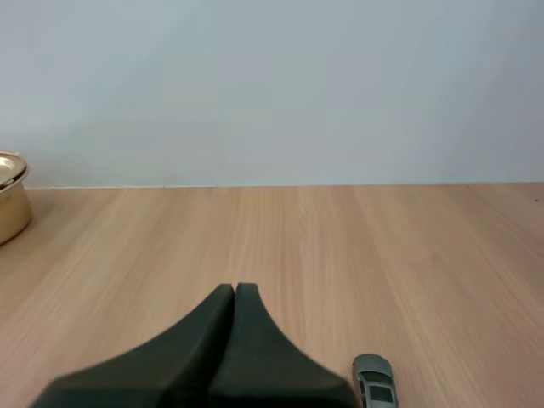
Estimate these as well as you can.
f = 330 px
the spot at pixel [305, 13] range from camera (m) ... 0.375
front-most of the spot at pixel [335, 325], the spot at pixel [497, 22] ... spot at pixel [335, 325]
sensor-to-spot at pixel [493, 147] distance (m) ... 0.458
